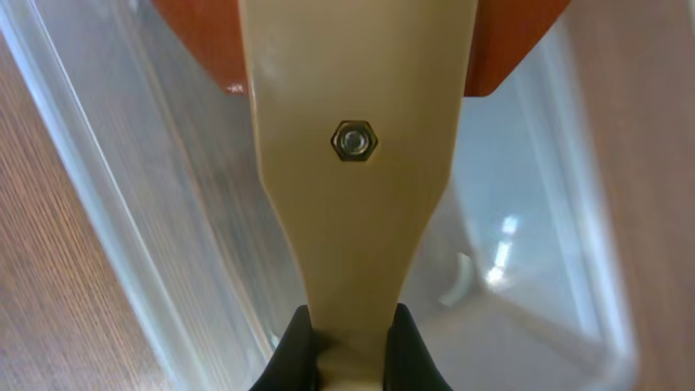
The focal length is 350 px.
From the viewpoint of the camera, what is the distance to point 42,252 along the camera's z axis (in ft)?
0.667

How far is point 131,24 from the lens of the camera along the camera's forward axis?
0.672 feet

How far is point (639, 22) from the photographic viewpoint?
276 millimetres

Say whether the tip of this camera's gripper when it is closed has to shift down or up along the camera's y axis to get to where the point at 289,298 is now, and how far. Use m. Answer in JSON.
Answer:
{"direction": "down", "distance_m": 0.034}

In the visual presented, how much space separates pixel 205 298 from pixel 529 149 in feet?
0.825

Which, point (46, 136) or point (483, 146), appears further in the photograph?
point (483, 146)

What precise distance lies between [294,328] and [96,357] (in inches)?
8.16

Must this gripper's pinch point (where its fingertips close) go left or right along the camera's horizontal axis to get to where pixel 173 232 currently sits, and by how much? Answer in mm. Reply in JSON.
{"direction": "left", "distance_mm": 105}

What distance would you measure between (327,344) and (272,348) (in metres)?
0.173

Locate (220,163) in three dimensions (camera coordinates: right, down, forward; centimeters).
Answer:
(-7.7, -1.9, 22.0)

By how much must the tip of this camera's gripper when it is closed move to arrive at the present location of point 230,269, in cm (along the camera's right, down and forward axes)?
(-7.2, 1.3, 13.0)

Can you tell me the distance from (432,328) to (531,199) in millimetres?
123

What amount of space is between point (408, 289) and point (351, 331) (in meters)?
0.181

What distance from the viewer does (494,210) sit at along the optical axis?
26.1 cm

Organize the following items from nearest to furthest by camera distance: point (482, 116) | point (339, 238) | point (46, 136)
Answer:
point (339, 238), point (46, 136), point (482, 116)

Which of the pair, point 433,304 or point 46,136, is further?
point 433,304

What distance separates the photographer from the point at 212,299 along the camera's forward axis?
0.224 meters

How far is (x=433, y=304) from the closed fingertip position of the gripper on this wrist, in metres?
0.179

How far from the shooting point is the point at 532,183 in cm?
26.6

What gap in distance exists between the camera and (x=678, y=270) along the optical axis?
11.83 inches

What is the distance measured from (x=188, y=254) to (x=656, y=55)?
0.385 metres

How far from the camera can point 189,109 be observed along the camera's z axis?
214mm

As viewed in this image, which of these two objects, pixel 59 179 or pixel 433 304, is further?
pixel 433 304

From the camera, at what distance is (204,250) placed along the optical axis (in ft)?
0.726

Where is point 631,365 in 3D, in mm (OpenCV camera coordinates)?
(244, 145, 297)

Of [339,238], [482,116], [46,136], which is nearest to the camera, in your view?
[339,238]

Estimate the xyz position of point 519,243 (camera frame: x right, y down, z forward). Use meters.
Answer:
(0.133, 0.038, 0.267)
